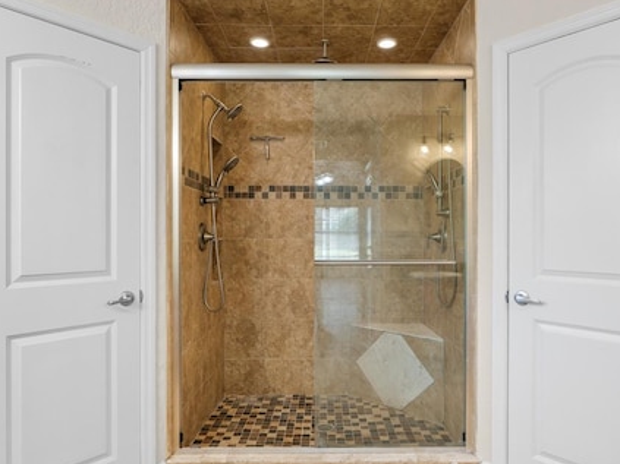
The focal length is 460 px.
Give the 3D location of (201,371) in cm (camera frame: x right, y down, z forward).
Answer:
(-62, 80, 267)

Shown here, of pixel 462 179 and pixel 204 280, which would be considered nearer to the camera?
pixel 462 179

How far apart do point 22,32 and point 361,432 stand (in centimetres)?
216

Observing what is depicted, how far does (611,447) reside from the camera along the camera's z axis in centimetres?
170

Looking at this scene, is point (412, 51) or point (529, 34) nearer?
point (529, 34)

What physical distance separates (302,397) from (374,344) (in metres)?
1.06

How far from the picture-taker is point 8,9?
1.70m

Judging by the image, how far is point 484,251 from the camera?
82.1 inches

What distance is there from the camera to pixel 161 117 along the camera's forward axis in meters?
2.14

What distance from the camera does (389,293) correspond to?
7.44 ft

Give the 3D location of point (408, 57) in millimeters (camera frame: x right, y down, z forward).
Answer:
(622, -1096, 2898)

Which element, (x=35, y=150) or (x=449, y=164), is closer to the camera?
(x=35, y=150)

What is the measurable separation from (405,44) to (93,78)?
67.9 inches

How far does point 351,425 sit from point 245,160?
73.4 inches

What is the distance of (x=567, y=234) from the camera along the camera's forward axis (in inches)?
71.1

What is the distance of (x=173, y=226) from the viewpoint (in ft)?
7.26

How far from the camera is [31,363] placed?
174 cm

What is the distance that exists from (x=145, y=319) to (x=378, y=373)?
113 centimetres

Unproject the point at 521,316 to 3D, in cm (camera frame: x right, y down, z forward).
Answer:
(92, 37, 196)

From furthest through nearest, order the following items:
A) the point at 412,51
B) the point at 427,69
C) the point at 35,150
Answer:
the point at 412,51 → the point at 427,69 → the point at 35,150

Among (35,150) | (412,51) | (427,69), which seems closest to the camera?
(35,150)

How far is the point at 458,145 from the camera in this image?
2.19 meters

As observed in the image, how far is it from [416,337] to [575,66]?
4.50 ft
